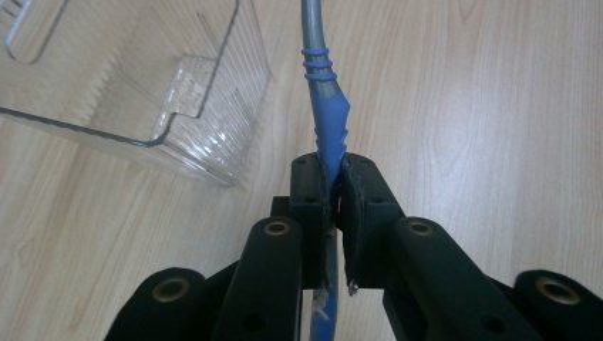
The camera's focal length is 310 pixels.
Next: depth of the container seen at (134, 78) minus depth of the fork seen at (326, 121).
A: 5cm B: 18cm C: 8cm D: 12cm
D: 12cm
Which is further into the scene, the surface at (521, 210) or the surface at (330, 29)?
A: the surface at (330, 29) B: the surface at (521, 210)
A: the surface at (330, 29)
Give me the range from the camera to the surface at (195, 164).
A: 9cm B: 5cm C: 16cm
C: 16cm
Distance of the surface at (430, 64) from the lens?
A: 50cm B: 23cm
B: 23cm
